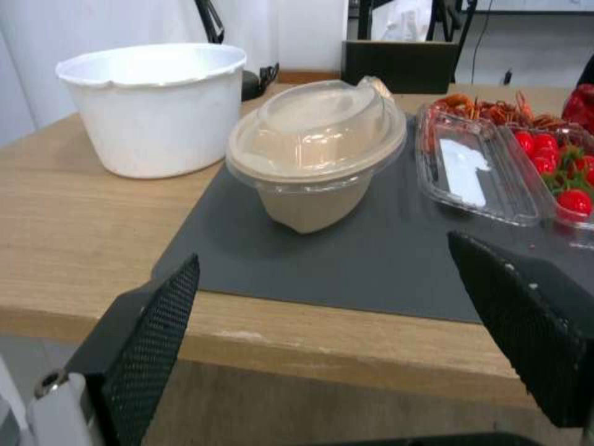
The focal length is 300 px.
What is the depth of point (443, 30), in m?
1.904
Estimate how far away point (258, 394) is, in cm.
103.7
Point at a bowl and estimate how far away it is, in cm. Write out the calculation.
Location: (158, 106)
Edges: (82, 117), (240, 104)
Apparent size = sqrt((240 - 82)^2 + (117 - 104)^2) = 159 px
Physical size ≈ 18.3 cm
Distance from the camera = focal length * physical size / apparent size = 300 * 18.3 / 159 = 34.5 cm
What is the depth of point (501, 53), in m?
2.487
